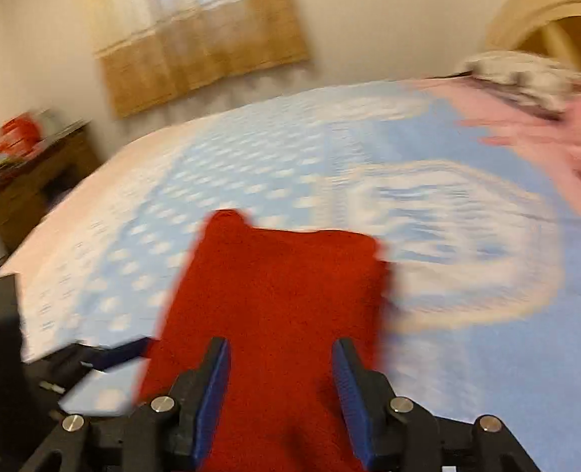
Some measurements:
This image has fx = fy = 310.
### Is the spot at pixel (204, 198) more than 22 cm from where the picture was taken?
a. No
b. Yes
b.

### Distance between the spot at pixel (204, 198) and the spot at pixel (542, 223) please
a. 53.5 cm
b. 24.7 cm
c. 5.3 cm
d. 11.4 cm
a.

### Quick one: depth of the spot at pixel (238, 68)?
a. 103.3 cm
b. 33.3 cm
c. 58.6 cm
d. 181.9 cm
d.

